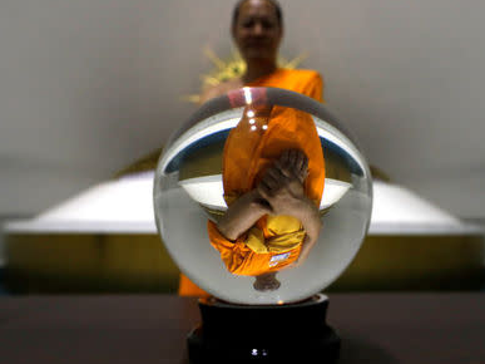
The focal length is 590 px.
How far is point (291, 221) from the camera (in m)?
0.39
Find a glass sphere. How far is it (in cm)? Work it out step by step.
Pixel: (263, 196)
Opposite edges: (181, 128), (346, 266)
Size in the image = √((346 − 181)² + (266 − 128)²) = 215 px
Actual size ≈ 14.8 cm
Distance = focal length × actual size ÷ size in the image = 590 × 14.8 ÷ 215 = 40.6 cm
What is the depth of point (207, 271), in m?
0.42
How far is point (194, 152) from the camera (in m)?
0.40
